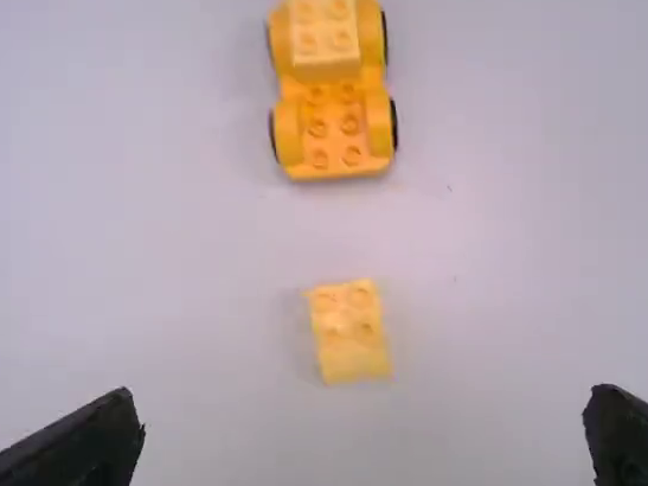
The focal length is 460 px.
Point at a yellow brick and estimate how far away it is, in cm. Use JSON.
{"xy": [350, 332], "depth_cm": 21.2}
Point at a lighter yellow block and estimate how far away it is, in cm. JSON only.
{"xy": [325, 29], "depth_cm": 21.5}
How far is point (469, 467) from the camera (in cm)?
22.2
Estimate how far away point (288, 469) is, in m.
0.23
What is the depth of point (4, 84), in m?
0.26
